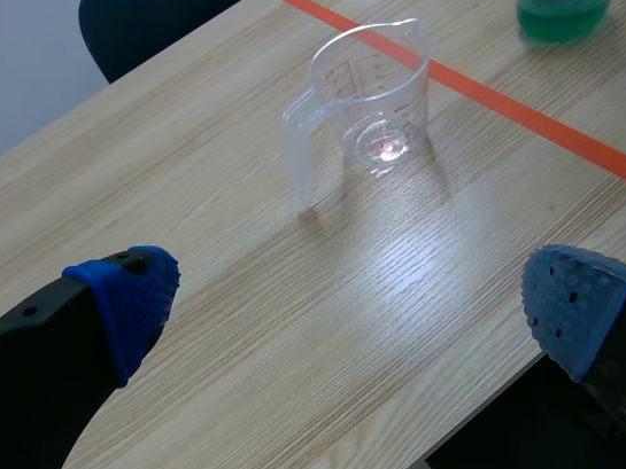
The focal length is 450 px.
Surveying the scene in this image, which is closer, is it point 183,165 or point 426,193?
point 426,193

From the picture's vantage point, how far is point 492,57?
426 mm

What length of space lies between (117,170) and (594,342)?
49.7 centimetres

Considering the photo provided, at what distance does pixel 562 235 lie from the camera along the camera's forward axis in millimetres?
304

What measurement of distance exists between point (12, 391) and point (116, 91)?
23.92 inches

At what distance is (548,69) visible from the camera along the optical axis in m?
0.397

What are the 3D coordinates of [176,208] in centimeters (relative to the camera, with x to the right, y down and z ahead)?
(-13.0, -2.5, 43.1)

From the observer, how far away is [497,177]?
0.347 meters

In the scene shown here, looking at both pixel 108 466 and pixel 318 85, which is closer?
pixel 108 466

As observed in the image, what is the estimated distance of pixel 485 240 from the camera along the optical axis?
319 millimetres

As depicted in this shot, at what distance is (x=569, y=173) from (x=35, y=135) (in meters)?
0.615

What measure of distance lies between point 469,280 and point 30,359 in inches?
10.97

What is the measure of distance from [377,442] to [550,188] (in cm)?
21.7

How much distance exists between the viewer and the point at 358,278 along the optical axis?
331 mm

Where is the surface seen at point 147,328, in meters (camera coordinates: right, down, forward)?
(-0.037, 0.021, 0.100)

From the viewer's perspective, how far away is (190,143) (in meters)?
0.483

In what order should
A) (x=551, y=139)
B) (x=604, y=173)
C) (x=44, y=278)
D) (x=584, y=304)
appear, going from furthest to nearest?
1. (x=44, y=278)
2. (x=551, y=139)
3. (x=604, y=173)
4. (x=584, y=304)

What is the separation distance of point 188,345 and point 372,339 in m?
0.140

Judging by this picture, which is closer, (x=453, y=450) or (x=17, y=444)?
(x=17, y=444)

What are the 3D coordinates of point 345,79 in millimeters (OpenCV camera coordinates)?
(27, -131, 384)

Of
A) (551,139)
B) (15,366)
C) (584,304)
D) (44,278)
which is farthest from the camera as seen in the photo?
(44,278)

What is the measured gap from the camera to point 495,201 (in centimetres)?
33.4

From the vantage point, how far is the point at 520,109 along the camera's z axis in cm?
37.9
